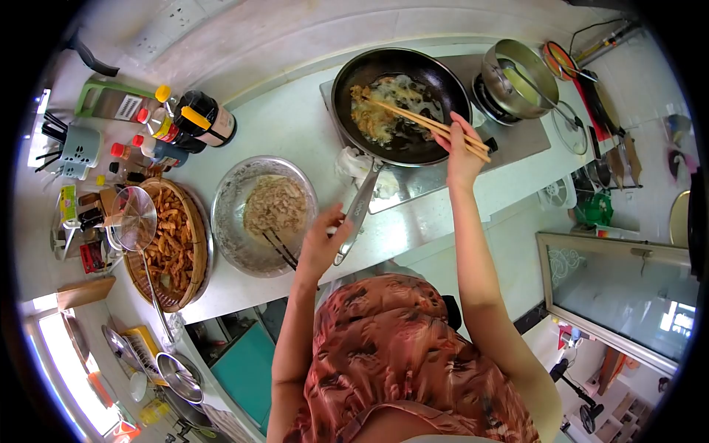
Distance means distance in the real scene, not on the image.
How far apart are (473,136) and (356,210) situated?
0.236 meters

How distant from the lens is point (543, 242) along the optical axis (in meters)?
1.236

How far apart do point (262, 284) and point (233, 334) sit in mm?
719

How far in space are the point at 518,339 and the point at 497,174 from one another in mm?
479

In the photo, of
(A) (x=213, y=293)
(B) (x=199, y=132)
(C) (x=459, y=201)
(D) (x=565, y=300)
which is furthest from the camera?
(D) (x=565, y=300)

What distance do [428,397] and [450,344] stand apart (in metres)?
0.095

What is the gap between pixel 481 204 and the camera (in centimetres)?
56.6

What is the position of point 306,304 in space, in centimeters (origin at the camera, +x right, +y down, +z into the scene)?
(-8.4, 12.3, 32.8)

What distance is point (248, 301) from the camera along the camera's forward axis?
1.884 feet

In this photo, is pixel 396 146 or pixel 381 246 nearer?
pixel 396 146

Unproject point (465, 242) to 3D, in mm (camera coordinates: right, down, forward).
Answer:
(171, 31, 345)

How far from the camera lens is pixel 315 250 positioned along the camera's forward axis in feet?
1.081

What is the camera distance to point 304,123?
1.825ft

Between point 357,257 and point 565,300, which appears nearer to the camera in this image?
point 357,257

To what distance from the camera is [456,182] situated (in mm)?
334

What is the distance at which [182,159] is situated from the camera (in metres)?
0.514

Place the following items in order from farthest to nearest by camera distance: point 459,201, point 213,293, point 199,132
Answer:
point 213,293 → point 199,132 → point 459,201

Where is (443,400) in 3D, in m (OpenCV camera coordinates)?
(0.088, 0.190, 0.177)

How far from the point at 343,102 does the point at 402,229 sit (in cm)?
34.7

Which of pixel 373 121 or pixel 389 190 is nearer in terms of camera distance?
pixel 373 121

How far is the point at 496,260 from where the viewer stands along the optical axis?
4.328 ft

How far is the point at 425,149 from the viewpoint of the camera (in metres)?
0.501

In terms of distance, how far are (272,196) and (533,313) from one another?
6.391ft
